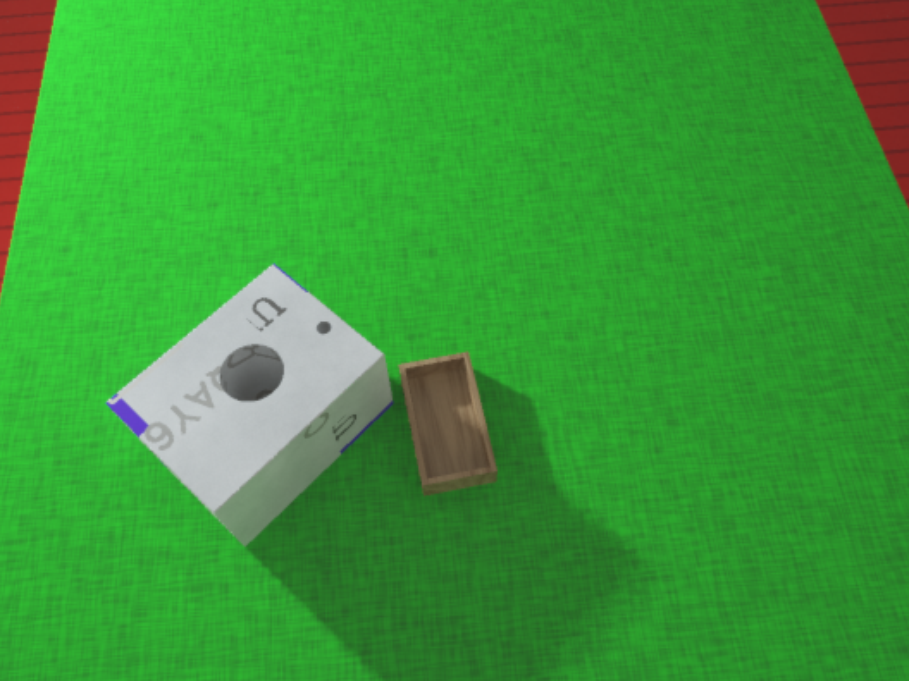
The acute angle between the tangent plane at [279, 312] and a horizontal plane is 0 deg.
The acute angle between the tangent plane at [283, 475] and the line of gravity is 0 deg.
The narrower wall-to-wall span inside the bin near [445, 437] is 32 mm.
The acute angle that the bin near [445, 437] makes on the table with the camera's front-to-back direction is 11 deg.
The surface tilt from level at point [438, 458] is 0 deg.
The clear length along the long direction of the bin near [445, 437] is 64 mm.
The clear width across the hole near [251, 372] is 31 mm.
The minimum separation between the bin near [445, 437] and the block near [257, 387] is 7 mm.
